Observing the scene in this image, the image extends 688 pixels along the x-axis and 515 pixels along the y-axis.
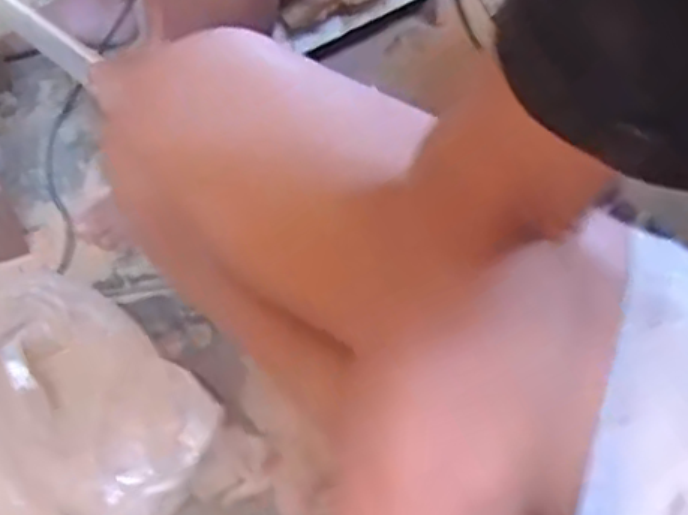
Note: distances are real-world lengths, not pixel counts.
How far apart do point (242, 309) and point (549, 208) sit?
16.2cm

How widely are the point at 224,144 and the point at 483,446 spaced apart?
0.580 feet

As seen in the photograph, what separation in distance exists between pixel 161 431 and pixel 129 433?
3.5 cm

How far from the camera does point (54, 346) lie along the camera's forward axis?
89.5 cm

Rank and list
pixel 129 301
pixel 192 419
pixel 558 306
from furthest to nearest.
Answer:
pixel 129 301, pixel 192 419, pixel 558 306

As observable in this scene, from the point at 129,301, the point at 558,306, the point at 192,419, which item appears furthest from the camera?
the point at 129,301

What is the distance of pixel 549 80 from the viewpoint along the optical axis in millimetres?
288

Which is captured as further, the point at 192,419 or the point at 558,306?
the point at 192,419

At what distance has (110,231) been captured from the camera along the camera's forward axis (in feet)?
3.446

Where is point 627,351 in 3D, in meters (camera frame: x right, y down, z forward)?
(0.121, 0.040, 0.409)

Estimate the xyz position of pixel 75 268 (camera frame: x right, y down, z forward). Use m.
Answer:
(-0.311, 0.013, 1.039)

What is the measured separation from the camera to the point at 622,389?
0.408m

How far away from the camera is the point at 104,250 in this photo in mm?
1046

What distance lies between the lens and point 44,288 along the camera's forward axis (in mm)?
913

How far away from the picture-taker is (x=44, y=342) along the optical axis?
897 mm

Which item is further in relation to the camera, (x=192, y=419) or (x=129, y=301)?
(x=129, y=301)

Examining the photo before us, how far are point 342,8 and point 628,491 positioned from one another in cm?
84.6

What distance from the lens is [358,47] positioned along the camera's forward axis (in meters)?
1.304

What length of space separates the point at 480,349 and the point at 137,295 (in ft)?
2.317

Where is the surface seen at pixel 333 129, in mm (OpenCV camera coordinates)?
(-5, -60, 424)

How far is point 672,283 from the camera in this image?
420 mm

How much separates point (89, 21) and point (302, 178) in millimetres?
973
